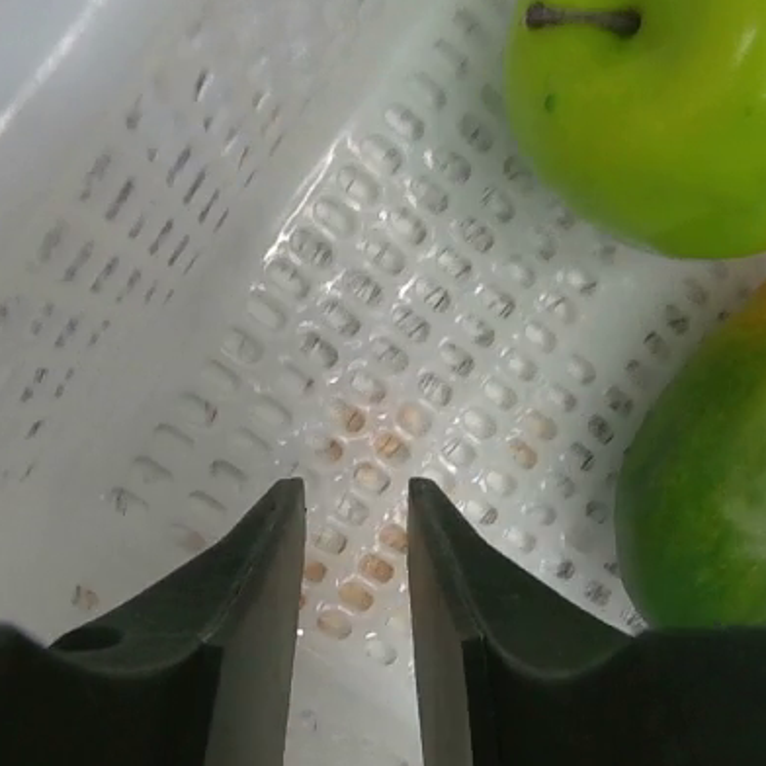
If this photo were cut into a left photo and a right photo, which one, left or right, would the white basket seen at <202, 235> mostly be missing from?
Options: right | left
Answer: right
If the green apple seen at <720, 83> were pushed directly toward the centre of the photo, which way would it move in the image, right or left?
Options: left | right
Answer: left
